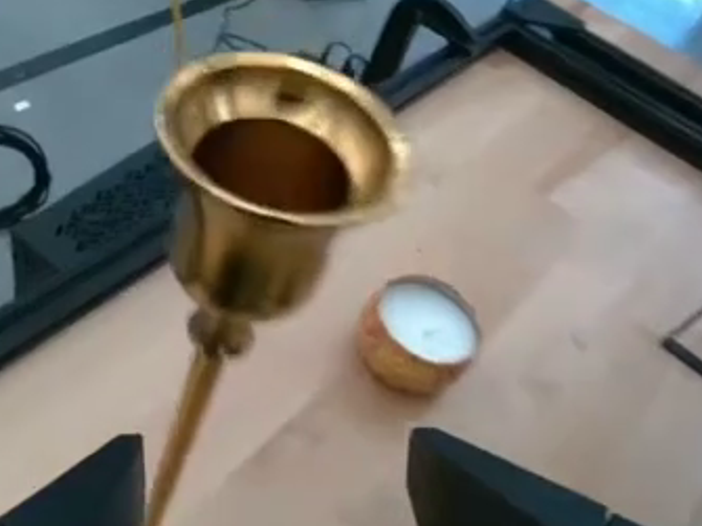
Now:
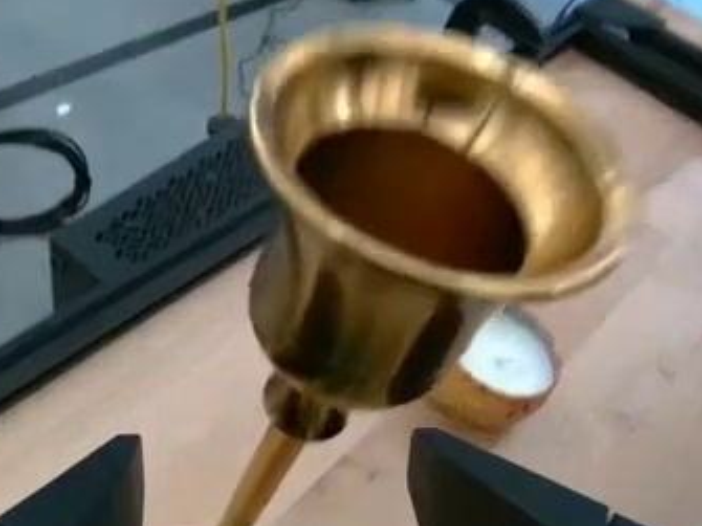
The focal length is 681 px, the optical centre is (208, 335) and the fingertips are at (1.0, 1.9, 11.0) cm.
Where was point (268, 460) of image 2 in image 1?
[195, 386]
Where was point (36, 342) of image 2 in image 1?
[1, 325]
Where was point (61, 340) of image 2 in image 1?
[25, 321]
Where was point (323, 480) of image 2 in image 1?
[268, 447]
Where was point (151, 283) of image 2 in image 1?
[109, 269]
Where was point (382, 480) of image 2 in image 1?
[326, 445]
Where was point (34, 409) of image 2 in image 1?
[2, 385]
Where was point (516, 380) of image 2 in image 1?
[442, 349]
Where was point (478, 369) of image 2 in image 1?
[408, 340]
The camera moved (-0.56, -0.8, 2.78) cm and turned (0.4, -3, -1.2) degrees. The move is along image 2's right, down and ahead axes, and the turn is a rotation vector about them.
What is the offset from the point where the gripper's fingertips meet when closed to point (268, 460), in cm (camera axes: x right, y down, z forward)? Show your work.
In image 1: (195, 386)
Lens distortion: small
Without the rotation = (195, 386) rotated by (-0.4, 3, 1.2) degrees = (230, 391)
Shift in y = 391 − 460 = -69 px
Pixels from centre = 391 − 335 = 56 px
Depth = (focal length × move down − pixels from centre × move ahead) / shift = (681 × (-0.8) − 56 × 2.78) / (-69) = (-544.8 − 155.68) / (-69) = -700.48 / (-69) = 10.2 cm
Right of the camera = (x − centre x) × depth / focal length = (268 − 208) × 10.2 / 681 = 0.9 cm
Down from the camera = (y − centre y) × depth / focal length = (460 − 335) × 10.2 / 681 = 1.9 cm
Offset = (right, down, depth) − fingertips = (0.9, 1.9, 10.2) − (1.0, 1.9, 11.0) = (-0.1, 0.0, -0.8) cm
Would closing now pinch that exact spot? yes
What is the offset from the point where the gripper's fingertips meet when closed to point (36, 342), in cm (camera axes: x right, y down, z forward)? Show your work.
In image 1: (1, 325)
Lens distortion: small, but the point shifts too little to triangulate reliably
Estimated depth ≈ 29.9 cm
Right of the camera = (x − centre x) × depth / focal length = (36 − 208) × 29.9 / 681 = -7.6 cm
Down from the camera = (y − centre y) × depth / focal length = (342 − 335) × 29.9 / 681 = 0.3 cm
Offset = (right, down, depth) − fingertips = (-7.6, 0.3, 29.9) − (1.0, 1.9, 11.0) = (-8.6, -1.6, 18.9) cm
Would closing now pinch that exact spot? no
